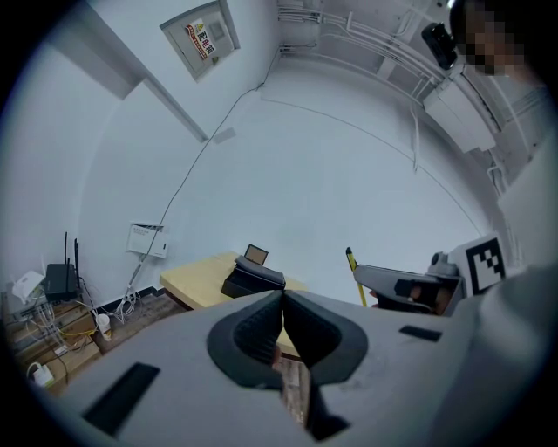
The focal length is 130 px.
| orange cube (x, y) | not in view |
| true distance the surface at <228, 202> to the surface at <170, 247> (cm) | 67 |
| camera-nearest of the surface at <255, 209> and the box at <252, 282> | box at <252, 282> |
